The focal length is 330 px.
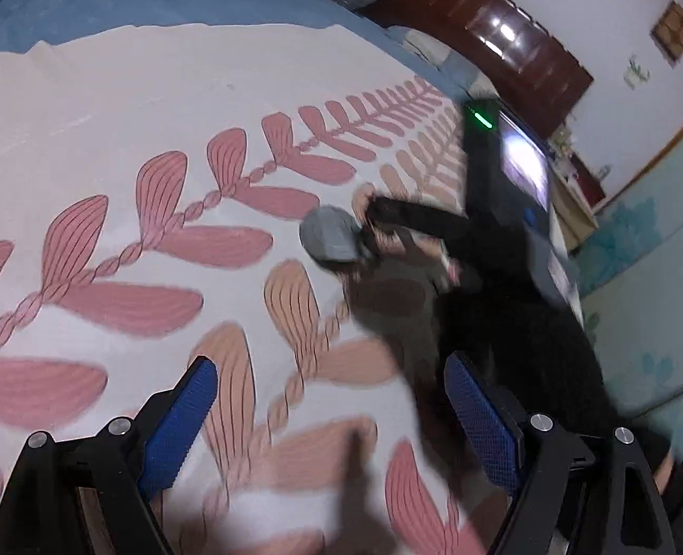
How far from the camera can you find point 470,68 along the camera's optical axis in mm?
1249

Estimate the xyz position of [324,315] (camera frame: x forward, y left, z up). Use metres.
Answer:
(0.184, 0.009, -0.022)

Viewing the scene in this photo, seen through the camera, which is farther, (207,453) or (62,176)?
(62,176)

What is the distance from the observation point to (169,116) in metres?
0.218

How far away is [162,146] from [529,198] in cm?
25.4

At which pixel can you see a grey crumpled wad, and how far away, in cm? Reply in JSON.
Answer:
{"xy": [329, 232], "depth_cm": 22.0}

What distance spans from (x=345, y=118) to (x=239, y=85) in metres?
0.139

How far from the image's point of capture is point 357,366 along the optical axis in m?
0.172

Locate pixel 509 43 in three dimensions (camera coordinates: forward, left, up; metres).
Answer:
(1.229, -0.913, 1.242)

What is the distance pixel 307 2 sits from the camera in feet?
2.894

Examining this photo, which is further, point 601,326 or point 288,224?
point 601,326

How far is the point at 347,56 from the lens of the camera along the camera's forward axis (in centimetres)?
59.8

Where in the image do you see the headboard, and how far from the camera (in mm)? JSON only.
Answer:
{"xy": [514, 31], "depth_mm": 1186}

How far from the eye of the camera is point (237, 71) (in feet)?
1.055

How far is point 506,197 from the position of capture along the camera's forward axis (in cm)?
17.0

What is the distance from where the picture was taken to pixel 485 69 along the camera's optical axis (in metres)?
1.335

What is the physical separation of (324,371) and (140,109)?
0.815 feet

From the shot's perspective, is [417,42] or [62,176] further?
[417,42]

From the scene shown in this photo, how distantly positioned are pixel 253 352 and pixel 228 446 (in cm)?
4.8
